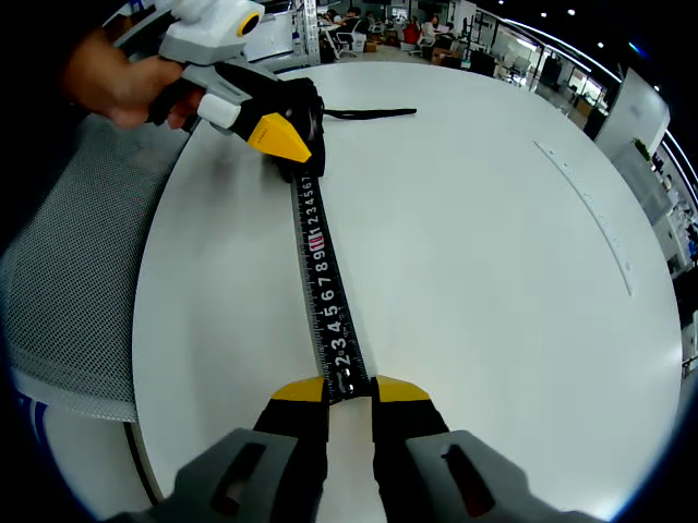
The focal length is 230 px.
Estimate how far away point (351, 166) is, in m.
0.204
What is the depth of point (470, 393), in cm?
11.6
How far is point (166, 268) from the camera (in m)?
0.160
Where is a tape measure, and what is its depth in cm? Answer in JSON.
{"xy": [335, 342], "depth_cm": 12.0}
